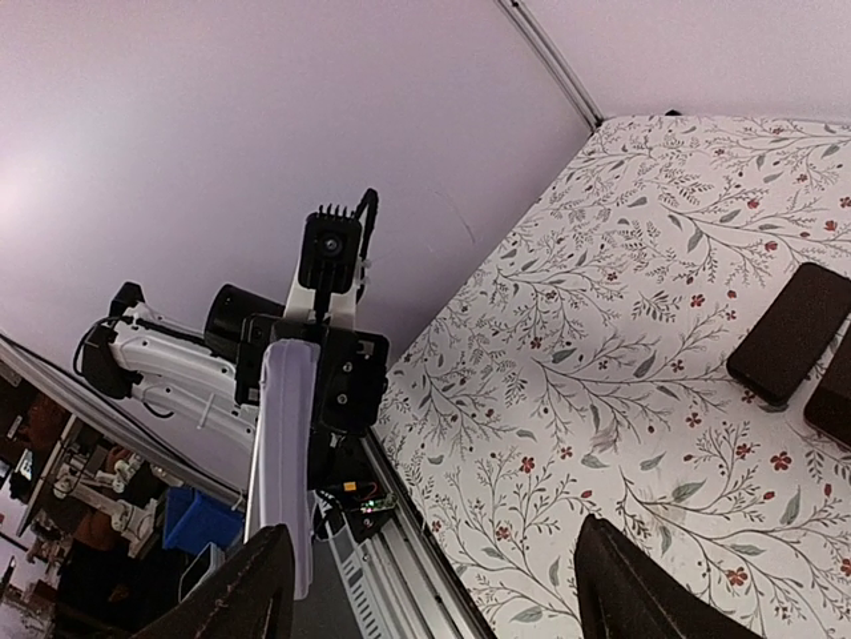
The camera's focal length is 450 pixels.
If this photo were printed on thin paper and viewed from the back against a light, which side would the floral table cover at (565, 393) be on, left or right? left
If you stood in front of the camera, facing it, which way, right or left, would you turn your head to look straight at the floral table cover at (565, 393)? left
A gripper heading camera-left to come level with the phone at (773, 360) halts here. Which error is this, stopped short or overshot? overshot
